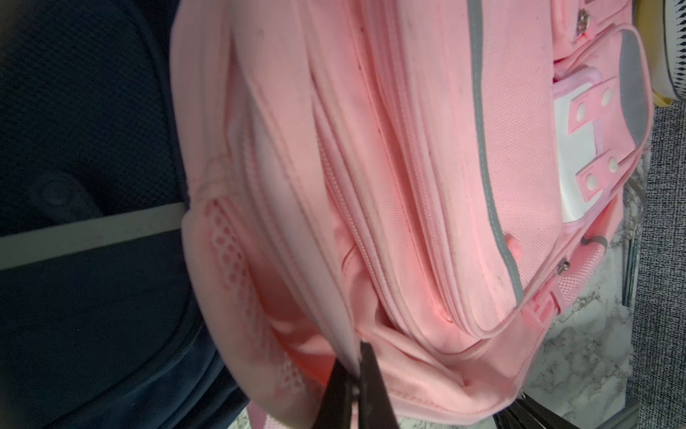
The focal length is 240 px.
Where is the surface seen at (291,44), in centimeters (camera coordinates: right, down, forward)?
(-1.6, -4.5, 6.8)

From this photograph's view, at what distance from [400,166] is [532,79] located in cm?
11.0

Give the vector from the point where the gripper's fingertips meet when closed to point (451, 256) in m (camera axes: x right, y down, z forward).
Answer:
(0.051, -0.031, 0.021)

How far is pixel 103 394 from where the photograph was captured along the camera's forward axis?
9.0cm

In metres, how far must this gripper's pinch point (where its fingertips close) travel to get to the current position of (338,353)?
0.01

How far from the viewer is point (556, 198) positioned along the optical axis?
0.17 meters

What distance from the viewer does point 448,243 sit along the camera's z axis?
11.4 centimetres

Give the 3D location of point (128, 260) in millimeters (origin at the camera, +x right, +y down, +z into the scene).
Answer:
(-83, 16, 91)

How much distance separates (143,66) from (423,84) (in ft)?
0.35

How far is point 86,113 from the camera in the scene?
8.7 cm

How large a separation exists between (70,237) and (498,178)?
0.19 metres

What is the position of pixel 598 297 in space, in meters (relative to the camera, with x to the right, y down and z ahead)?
(0.396, 0.120, 0.374)

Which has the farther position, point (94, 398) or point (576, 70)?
point (576, 70)

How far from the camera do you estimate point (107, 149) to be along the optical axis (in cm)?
9.0

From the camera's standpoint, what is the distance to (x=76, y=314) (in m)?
0.09

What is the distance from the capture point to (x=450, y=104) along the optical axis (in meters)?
0.09

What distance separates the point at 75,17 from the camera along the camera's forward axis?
0.08 metres

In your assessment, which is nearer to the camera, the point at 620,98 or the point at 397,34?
the point at 397,34

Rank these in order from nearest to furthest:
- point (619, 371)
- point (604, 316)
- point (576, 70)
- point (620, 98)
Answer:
1. point (576, 70)
2. point (620, 98)
3. point (604, 316)
4. point (619, 371)

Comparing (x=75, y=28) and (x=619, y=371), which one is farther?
(x=619, y=371)

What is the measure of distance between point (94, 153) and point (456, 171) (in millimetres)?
142

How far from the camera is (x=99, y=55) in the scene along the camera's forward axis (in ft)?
0.29

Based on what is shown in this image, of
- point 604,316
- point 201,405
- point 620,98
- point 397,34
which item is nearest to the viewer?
point 397,34

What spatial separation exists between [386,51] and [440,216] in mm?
65

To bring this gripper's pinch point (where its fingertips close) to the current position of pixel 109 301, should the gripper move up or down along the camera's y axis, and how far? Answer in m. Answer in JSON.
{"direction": "up", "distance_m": 0.020}

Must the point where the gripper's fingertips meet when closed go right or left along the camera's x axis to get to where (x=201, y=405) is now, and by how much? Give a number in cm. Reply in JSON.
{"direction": "left", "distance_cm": 7.0}

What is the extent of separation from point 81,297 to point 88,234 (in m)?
0.02
